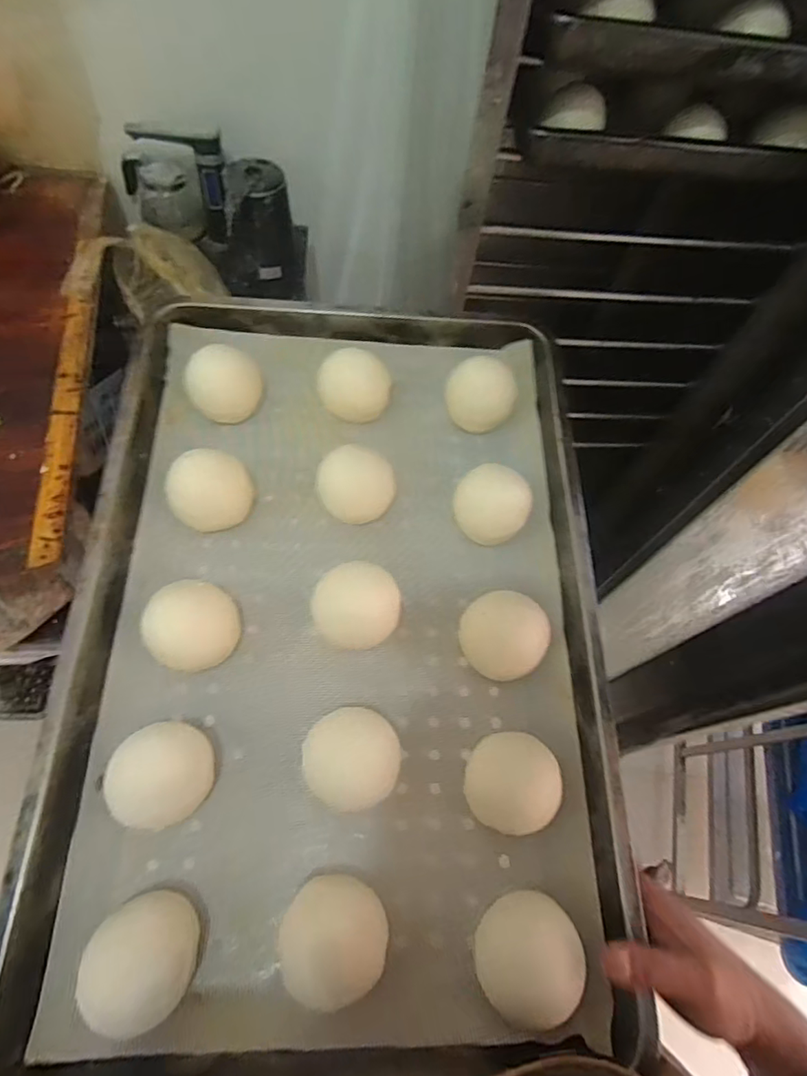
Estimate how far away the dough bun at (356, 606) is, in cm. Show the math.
Edges: (310, 606), (402, 606)
Real span ≈ 7.3 cm
Span in pixels = 402 − 310 = 92 px
Focal length ≈ 540 px
Distance = focal length × real span ÷ span in pixels = 540 × 7.3 ÷ 92 = 42.8 cm
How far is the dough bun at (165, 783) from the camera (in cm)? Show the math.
Edges: (102, 778), (216, 777)
Real span ≈ 8.0 cm
Span in pixels = √((216 − 102)² + (778 − 777)²) = 114 px
Distance = focal length × real span ÷ span in pixels = 540 × 8.0 ÷ 114 = 37.9 cm
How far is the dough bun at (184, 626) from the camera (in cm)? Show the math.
Edges: (139, 626), (242, 626)
Real span ≈ 7.9 cm
Span in pixels = 242 − 139 = 103 px
Distance = focal length × real span ÷ span in pixels = 540 × 7.9 ÷ 103 = 41.4 cm
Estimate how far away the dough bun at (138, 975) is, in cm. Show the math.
Edges: (138, 895), (138, 1036)
Real span ≈ 8.7 cm
Span in pixels = 1036 − 895 = 141 px
Distance = focal length × real span ÷ span in pixels = 540 × 8.7 ÷ 141 = 33.3 cm
